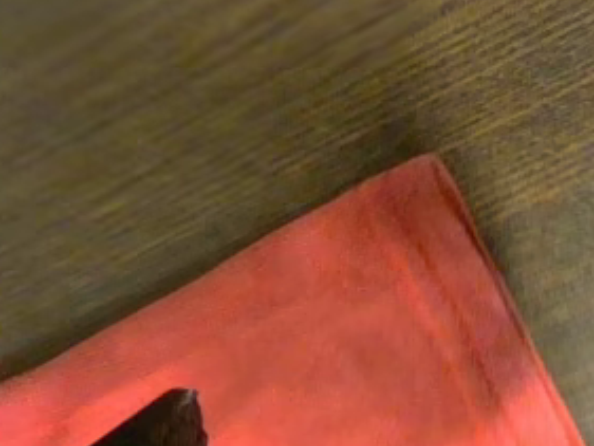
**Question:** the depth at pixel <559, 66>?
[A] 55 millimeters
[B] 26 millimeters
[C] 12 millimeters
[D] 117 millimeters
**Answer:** D

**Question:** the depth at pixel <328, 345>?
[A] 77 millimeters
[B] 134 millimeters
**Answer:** B

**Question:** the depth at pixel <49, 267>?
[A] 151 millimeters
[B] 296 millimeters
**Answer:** A

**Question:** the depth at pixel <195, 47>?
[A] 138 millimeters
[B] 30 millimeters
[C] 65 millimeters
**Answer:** A

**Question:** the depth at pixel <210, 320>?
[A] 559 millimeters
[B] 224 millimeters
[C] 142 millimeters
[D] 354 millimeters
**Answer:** C

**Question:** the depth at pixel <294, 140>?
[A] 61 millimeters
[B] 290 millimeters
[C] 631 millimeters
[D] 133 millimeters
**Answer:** D

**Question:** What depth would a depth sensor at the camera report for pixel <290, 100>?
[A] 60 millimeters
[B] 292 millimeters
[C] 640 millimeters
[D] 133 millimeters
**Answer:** D

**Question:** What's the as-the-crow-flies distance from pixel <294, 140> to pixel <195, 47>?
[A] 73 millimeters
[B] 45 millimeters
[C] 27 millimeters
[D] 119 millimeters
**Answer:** C

